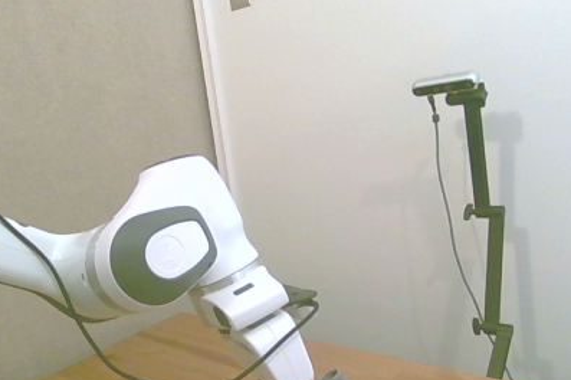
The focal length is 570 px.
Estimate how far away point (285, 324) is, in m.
0.544
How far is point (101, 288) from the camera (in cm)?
52.0
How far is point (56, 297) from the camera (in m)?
0.577
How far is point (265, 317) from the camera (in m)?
0.545
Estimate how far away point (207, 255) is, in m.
0.539
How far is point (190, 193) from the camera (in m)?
0.560
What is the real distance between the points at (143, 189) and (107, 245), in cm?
7.7
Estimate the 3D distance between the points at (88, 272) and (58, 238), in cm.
8.4
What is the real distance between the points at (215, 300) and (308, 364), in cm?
11.3
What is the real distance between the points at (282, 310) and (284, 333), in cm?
2.5
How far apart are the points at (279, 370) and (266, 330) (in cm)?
3.9
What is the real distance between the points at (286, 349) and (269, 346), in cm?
1.7
